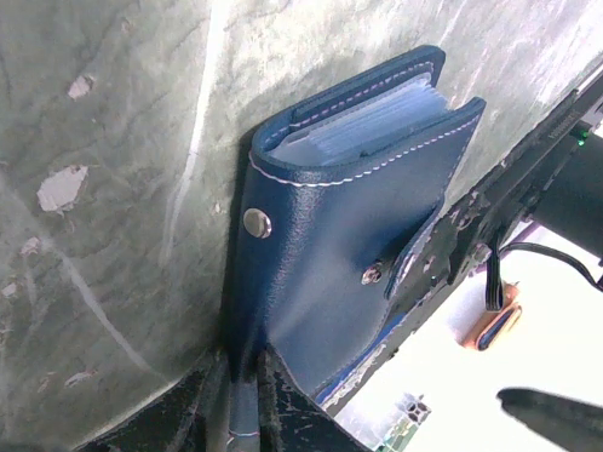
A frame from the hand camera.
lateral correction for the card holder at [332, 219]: Right.
